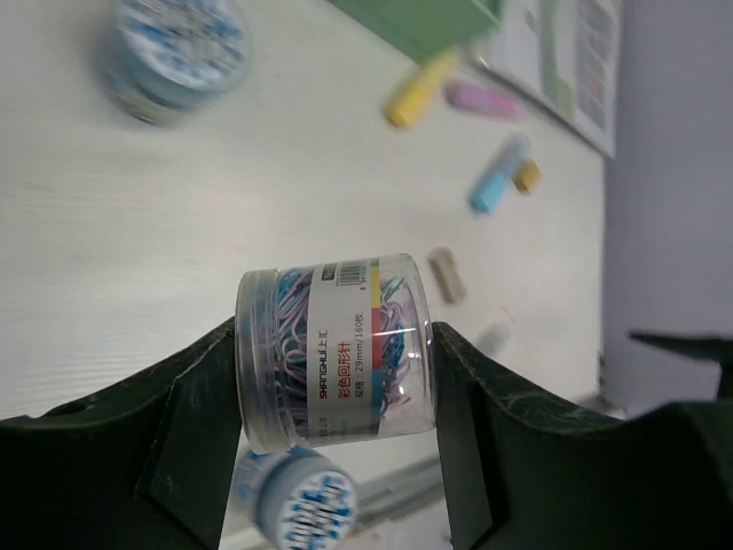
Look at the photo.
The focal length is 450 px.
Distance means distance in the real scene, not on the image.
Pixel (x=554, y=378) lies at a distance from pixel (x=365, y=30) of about 47.2 centimeters.
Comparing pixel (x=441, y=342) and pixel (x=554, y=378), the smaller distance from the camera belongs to pixel (x=441, y=342).
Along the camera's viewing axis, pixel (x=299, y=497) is 28.1 centimeters out.
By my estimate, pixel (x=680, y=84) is 61.6 centimeters from the camera.
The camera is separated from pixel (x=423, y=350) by 12.1 centimeters.
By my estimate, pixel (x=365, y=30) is 38.1 centimeters from the camera.
